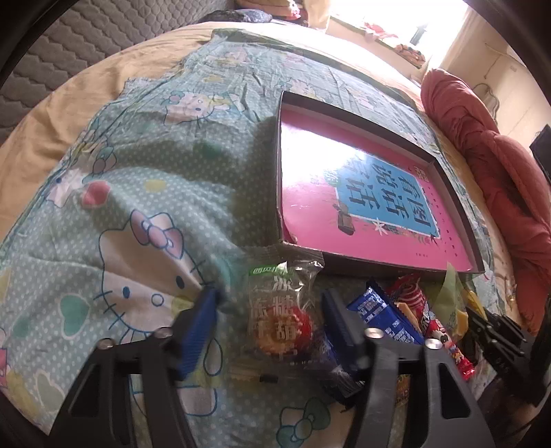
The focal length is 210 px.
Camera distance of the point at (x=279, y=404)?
3.8 inches
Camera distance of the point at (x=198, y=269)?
4.6 inches
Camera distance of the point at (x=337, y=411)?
3.9 inches
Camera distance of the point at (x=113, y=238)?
4.4 inches
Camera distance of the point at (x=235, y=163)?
7.1 inches
